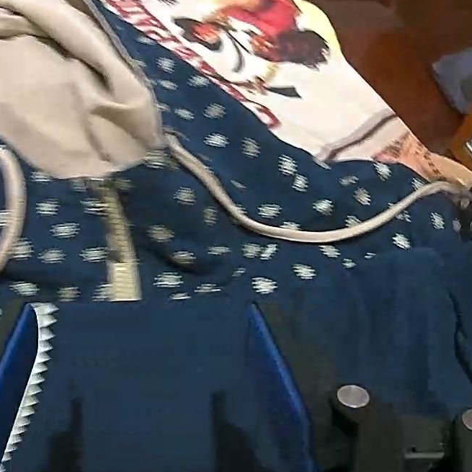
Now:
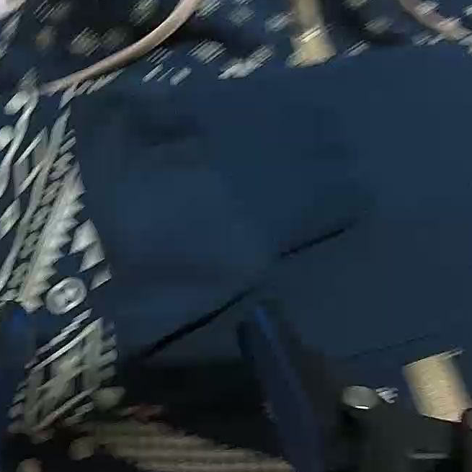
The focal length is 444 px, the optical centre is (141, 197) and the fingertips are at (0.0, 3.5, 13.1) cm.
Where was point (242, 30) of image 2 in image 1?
[54, 271]
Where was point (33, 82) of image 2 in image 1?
out of view
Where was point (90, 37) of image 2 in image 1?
out of view
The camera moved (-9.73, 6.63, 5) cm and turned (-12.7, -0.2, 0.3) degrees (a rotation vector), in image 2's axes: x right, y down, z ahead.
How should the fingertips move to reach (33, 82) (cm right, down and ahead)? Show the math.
Match in image 1: out of view, so can't triangulate
Depth ≈ 21.0 cm
Right of the camera ≈ -5.4 cm
Down from the camera ≈ -5.7 cm
From the fingertips = (right, down, depth) − fingertips = (-5.4, -5.7, 21.0) − (0.0, 3.5, 13.1) = (-5.4, -9.2, 7.9) cm
Between the fingers? no
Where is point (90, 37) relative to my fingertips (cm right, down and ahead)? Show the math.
Match in image 1: out of view, so can't triangulate
Depth ≈ 20.1 cm
Right of the camera ≈ -2.5 cm
Down from the camera ≈ -7.7 cm
From the fingertips = (right, down, depth) − fingertips = (-2.5, -7.7, 20.1) − (0.0, 3.5, 13.1) = (-2.5, -11.2, 7.0) cm
Between the fingers? no
